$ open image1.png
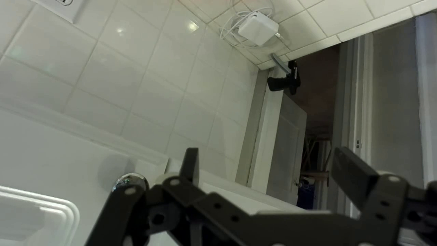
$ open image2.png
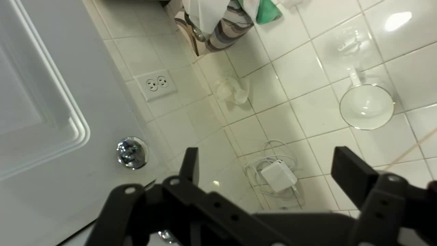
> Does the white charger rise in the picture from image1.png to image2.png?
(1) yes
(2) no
2
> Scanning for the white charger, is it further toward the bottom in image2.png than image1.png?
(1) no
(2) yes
2
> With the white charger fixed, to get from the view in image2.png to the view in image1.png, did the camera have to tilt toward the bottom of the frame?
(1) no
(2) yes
2
